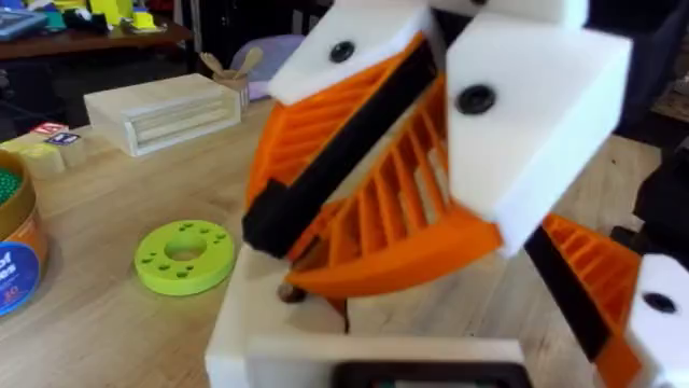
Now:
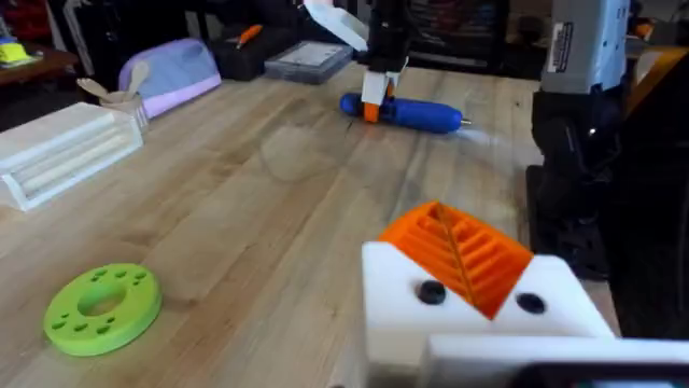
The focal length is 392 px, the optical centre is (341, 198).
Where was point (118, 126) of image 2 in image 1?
[224, 101]
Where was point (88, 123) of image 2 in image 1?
[200, 92]
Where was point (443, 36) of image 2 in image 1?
hidden
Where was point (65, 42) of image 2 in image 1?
[183, 19]
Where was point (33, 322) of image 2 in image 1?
[125, 253]
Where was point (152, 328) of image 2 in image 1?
[221, 285]
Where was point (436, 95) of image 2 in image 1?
hidden
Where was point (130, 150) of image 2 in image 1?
[229, 124]
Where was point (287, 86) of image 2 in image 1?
hidden
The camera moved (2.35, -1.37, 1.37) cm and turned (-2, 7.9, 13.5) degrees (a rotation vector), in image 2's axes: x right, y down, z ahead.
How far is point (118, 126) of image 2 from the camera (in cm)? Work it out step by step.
Same point in image 1: (224, 101)
Lens distortion: small
Corrected for the turn = (224, 101) rotated by (2, -7.9, -13.5) degrees = (138, 119)
Shift in x = 138 - 118 = 20 px
Pixels from centre = 138 - 341 = -203 px
Depth = (focal length × move right - pixels from centre × move ahead) / shift = (392 × 2.35 - (-203) × 1.37) / 20 = (921.2 - (-278.11)) / 20 = 1199.31 / 20 = 60.0 cm
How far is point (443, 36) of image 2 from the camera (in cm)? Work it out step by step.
Same point in image 1: hidden, so can't triangulate
Depth ≈ 184.6 cm
